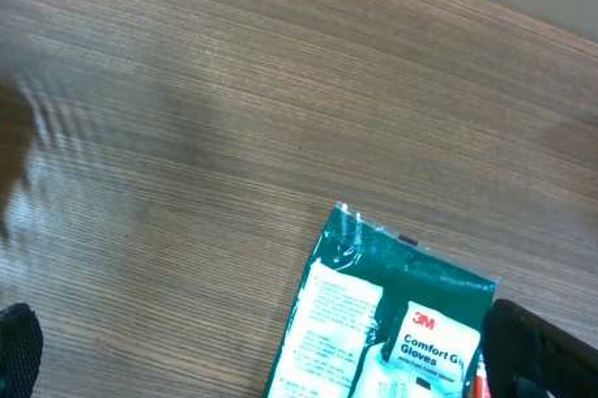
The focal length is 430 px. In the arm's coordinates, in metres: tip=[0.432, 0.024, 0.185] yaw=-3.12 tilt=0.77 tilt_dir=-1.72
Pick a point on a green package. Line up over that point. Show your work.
Green package: pixel (379, 351)
Where the gripper would land: (211, 314)
Error right in the image ~ 0.112 m
Error up in the image ~ -0.023 m
Image right, in the arm's axes = (cos(yaw), sin(yaw)) = (cos(-3.12), sin(-3.12)) = (-1.000, -0.022)
Image up, in the arm's axes = (-sin(yaw), cos(yaw)) = (0.022, -1.000)
Move = error right * image right + error up * image up = 0.112 * (-1.000, -0.022) + (-0.023) * (0.022, -1.000) = (-0.113, 0.021) m
New position = tip + move = (0.432, 0.024) + (-0.113, 0.021) = (0.319, 0.045) m
Length of the move = sqrt((-0.113)**2 + 0.021**2) = 0.115 m
Lined up to begin with (within 0.02 m)? 0.115 >= 0.02, so no
